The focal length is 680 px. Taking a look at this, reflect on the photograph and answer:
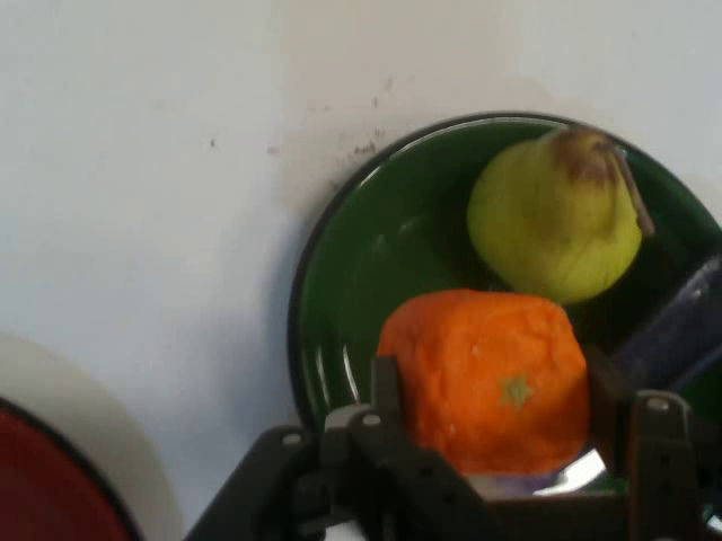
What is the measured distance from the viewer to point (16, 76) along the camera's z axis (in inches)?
13.17

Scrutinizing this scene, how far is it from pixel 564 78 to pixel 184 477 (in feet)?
0.933

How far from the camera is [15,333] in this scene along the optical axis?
31.0cm

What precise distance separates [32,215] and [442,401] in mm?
245

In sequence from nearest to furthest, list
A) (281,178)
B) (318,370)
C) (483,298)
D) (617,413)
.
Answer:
(617,413) < (483,298) < (318,370) < (281,178)

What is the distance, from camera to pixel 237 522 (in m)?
0.105

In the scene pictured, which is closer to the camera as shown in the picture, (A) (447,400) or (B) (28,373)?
(A) (447,400)

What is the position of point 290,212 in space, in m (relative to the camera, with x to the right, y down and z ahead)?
(-0.036, -0.029, 0.340)

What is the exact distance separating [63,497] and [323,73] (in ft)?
0.767

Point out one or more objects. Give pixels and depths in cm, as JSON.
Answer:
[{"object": "orange", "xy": [487, 378], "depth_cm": 16.1}, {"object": "pear", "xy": [553, 215], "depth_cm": 28.0}, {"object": "green plate", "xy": [350, 293], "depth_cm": 32.7}]

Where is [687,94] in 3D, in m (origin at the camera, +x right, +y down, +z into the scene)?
(0.183, -0.099, 0.387)

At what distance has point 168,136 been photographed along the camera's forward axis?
339 mm

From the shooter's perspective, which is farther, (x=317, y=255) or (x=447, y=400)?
(x=317, y=255)

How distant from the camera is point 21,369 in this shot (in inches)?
12.10

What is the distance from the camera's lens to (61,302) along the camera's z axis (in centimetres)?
31.6

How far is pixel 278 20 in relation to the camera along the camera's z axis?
0.361 m

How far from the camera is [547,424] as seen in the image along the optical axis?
0.527 feet

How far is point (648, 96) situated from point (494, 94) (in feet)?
0.291
